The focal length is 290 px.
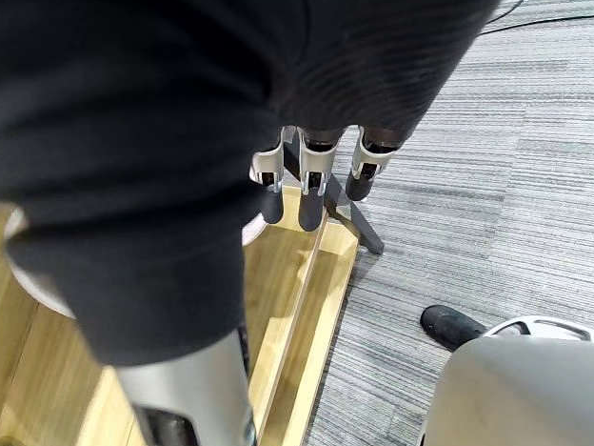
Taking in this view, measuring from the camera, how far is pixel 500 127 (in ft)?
1.711

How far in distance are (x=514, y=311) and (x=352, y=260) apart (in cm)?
25.8

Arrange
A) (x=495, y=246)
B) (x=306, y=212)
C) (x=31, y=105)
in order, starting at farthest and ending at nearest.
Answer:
(x=495, y=246)
(x=306, y=212)
(x=31, y=105)

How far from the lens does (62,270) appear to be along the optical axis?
4.1 cm

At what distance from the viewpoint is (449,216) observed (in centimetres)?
51.3

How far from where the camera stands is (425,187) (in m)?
0.541

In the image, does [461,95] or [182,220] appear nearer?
[182,220]

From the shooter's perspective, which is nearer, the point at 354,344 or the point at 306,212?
the point at 306,212

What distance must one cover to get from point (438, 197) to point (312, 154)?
0.468m

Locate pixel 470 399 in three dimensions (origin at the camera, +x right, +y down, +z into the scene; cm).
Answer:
(7.7, 7.9, 12.5)

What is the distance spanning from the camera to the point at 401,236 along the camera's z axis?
0.536 metres

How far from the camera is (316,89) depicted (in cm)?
6.9

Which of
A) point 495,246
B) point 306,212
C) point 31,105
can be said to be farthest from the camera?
point 495,246

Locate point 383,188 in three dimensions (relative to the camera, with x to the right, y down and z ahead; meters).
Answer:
(0.170, -0.068, 0.574)

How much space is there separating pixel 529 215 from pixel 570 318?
6.45 inches

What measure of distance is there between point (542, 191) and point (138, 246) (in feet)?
1.998

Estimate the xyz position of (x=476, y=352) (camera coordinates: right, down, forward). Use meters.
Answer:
(0.089, 0.064, 0.141)

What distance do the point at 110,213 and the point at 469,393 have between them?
0.157 metres

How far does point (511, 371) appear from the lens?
11.9cm

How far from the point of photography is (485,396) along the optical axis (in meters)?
0.120

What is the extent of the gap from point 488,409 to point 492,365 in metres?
0.019

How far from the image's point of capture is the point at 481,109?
0.541 m

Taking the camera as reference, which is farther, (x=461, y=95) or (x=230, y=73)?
(x=461, y=95)
